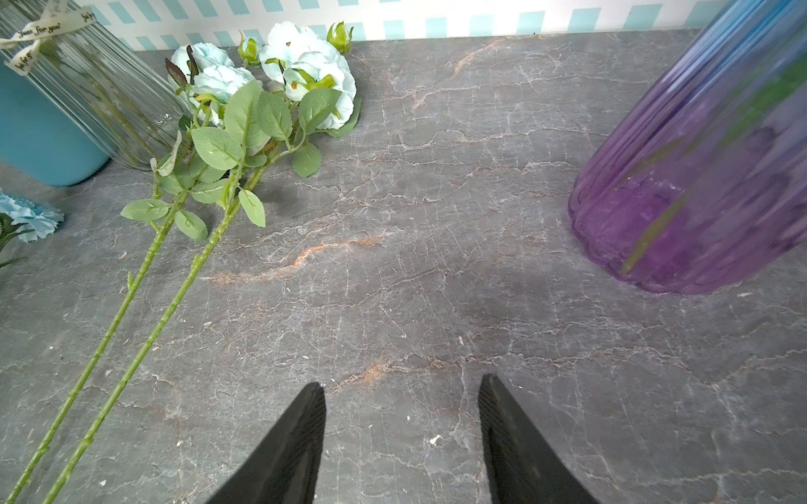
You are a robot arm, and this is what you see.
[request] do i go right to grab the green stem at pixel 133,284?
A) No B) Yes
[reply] A
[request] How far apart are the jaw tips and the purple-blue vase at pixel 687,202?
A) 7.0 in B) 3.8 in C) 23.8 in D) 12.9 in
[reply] A
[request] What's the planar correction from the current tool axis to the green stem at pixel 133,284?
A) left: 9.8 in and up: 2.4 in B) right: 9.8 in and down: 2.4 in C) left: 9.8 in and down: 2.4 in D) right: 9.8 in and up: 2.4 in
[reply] C
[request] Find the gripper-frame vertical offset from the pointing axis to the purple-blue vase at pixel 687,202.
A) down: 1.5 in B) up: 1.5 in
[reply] B
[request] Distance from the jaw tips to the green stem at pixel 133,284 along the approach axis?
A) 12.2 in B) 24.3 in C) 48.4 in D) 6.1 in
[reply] D
